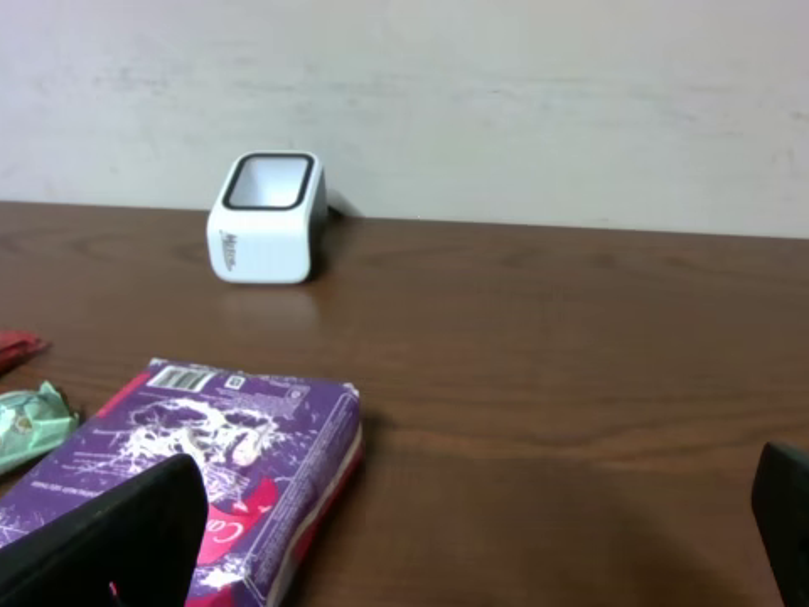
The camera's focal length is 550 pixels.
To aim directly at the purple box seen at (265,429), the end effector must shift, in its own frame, down.
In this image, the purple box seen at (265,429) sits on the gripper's left.
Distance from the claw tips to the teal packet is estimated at 31.7 centimeters.
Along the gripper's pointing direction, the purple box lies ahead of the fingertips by 13.3 centimeters.
